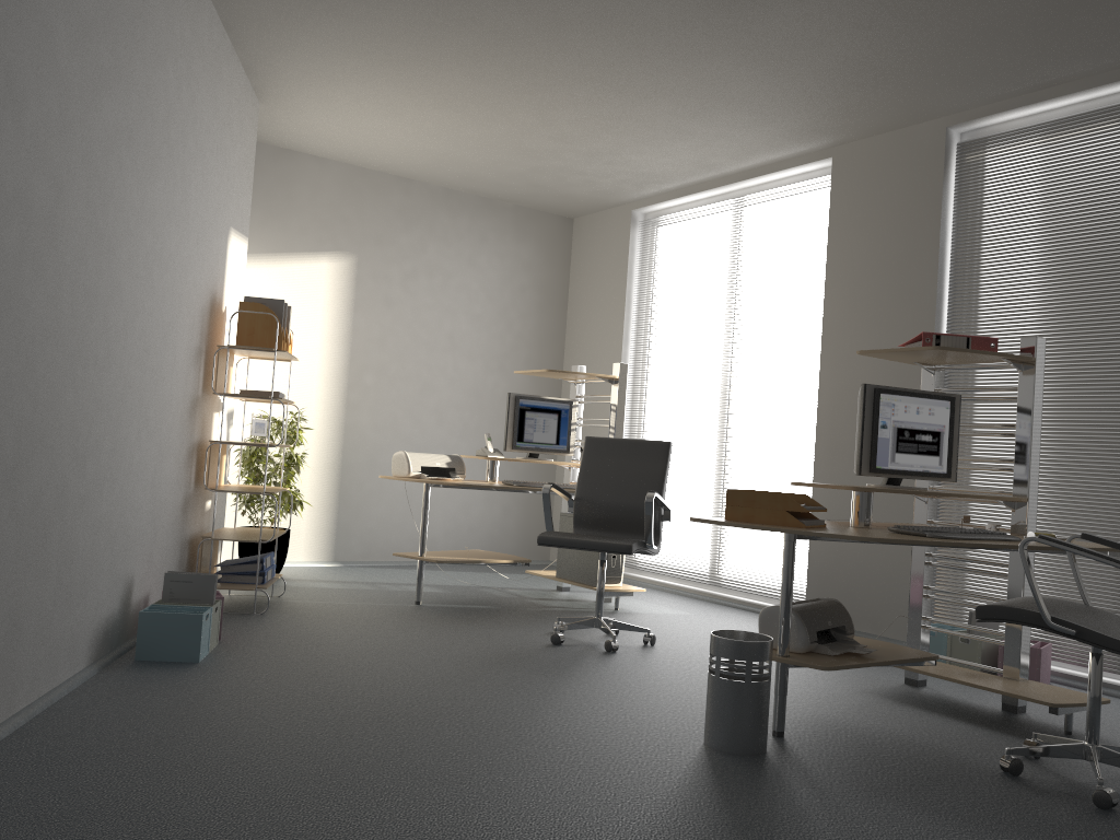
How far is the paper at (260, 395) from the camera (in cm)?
543.7
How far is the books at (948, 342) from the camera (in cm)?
415.2
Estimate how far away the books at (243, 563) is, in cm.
529.4
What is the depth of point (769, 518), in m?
3.574
